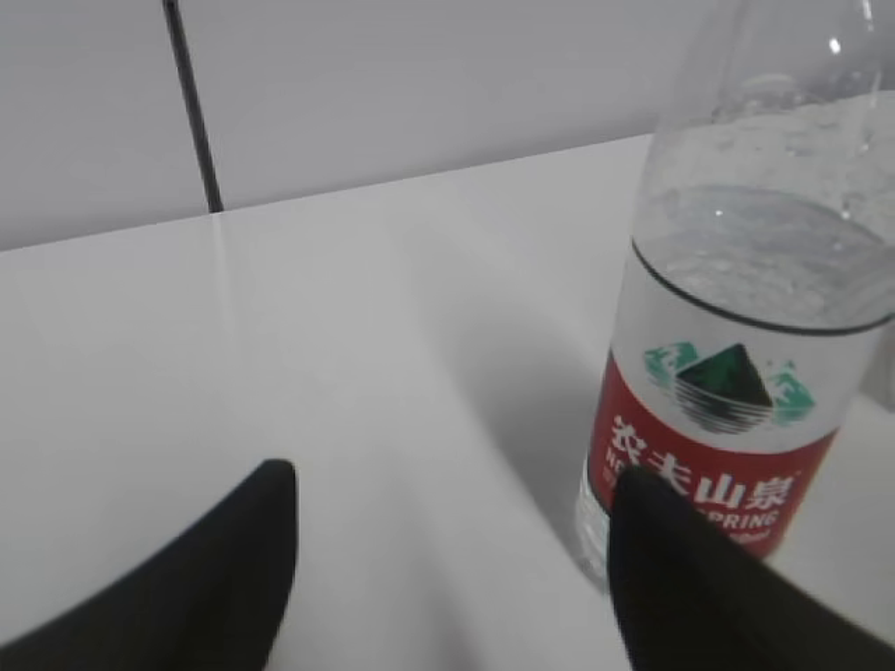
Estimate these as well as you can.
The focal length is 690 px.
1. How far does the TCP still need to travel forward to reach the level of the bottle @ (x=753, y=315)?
Looks like 3.6 centimeters.
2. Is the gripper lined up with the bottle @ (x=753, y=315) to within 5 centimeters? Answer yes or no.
no
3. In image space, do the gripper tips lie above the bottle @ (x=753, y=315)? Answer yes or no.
No.
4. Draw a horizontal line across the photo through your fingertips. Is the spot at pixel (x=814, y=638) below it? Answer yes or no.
Yes.
